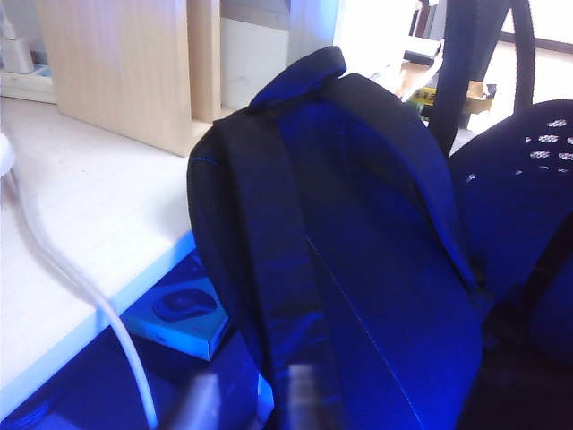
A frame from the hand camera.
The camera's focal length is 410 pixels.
Which is closest to the camera between the point at 379,176 and the worktop at pixel 81,206?
Answer:
worktop at pixel 81,206
Is the distance from the camera to the point at 101,167 smaller than the distance from the camera to the point at 141,345?
Answer:
Yes.
Is it the case that the point at 356,78 is closer to the camera than the point at 64,88?
Answer:
Yes.
Depth reading at the point at 200,122 (mm)?
Answer:
519
please estimate depth for the point at 540,144
(Unit: mm)
Answer:
538
